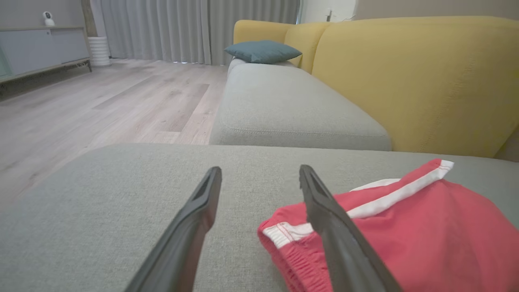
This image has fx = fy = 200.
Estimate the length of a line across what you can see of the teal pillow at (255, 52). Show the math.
Physical span ≈ 64.7 cm
Opposite edges: (225, 52), (301, 52)
Span in the image = 301 - 225 = 76 px
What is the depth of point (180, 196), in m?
0.259
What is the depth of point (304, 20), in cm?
272.9
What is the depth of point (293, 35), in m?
2.005
